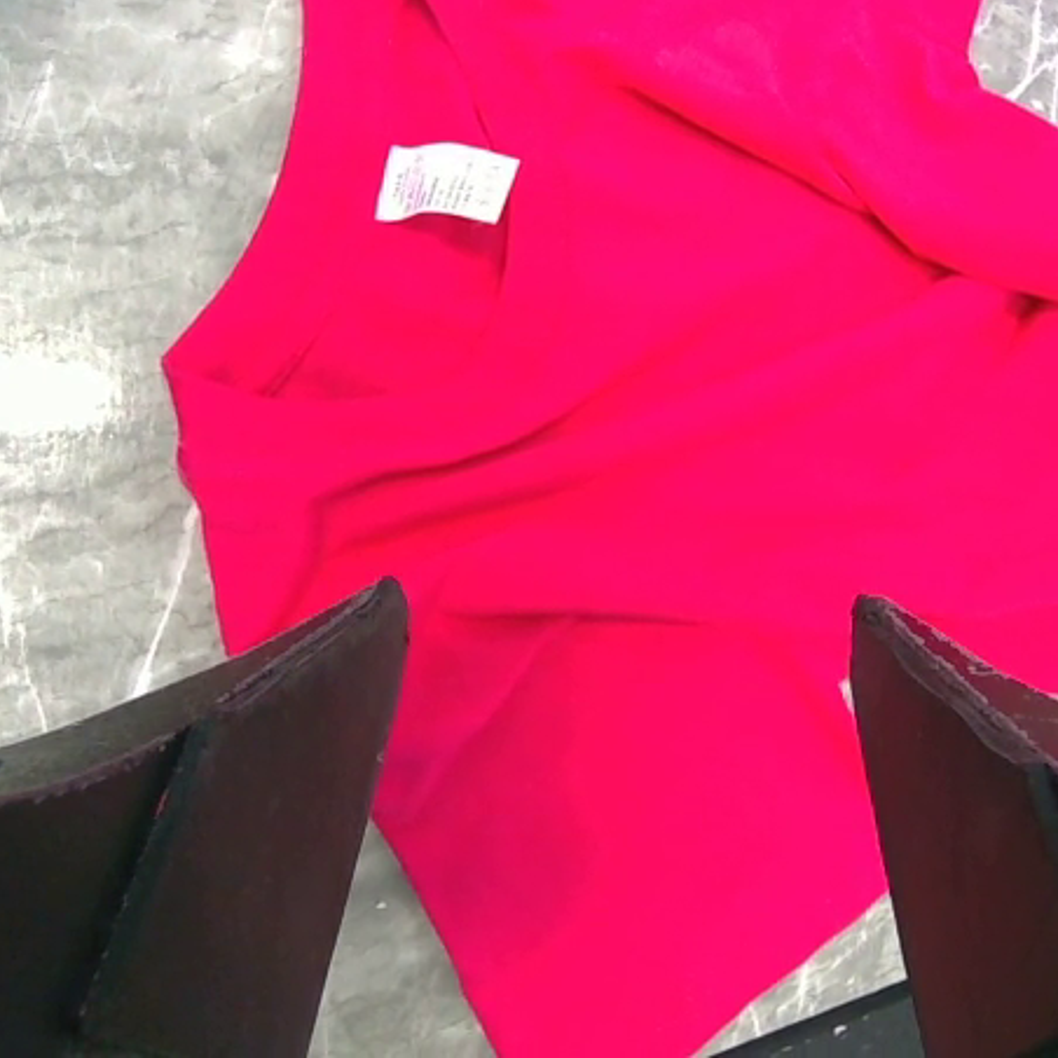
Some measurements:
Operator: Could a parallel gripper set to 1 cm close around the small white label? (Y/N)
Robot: N
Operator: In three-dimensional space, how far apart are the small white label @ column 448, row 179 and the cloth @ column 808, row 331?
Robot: My estimate is 14.9 cm.
